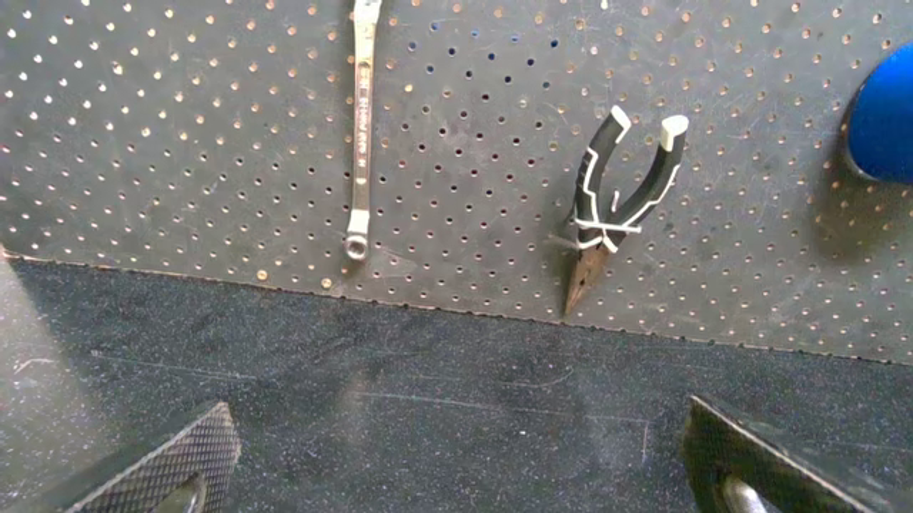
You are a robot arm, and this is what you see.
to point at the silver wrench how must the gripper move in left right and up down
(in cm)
6.1 centimetres left, then 6.8 centimetres up
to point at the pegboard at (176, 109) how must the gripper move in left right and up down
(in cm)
19.8 centimetres left, then 2.6 centimetres up
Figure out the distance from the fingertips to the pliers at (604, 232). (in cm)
24.8 centimetres
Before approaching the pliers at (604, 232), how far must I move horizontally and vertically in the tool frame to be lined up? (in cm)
10.0 centimetres right, then 5.0 centimetres down
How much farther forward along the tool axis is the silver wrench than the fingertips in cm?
24.8 centimetres
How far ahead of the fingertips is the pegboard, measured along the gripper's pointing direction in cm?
25.9 centimetres
